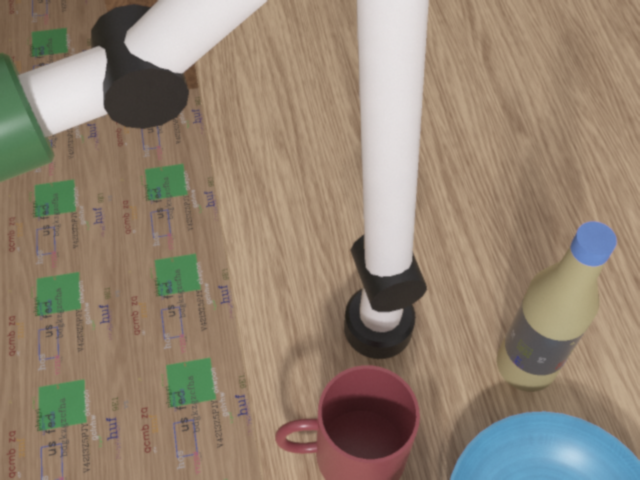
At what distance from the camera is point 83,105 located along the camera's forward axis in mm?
506

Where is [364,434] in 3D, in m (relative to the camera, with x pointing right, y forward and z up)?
(0.042, 0.776, -0.182)

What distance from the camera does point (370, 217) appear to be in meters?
0.639

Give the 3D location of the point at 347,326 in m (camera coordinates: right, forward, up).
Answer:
(0.027, 0.807, -0.084)

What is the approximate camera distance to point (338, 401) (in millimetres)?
750

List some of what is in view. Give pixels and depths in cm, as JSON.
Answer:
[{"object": "mug", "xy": [360, 426], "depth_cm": 78.0}]

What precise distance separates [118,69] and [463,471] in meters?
0.458

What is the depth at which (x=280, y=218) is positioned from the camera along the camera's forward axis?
2.984ft

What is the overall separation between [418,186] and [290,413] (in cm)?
30.3

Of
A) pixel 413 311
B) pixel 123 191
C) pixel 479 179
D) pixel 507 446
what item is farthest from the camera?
pixel 123 191

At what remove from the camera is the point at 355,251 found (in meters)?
0.738

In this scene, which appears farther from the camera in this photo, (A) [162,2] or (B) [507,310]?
(B) [507,310]

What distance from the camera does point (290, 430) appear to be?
0.694 m

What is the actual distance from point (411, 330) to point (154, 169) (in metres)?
1.350

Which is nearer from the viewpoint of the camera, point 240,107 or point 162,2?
point 162,2

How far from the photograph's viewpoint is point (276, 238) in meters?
0.896

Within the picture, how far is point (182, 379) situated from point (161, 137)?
0.660 metres

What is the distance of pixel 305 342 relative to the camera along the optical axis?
0.830 metres
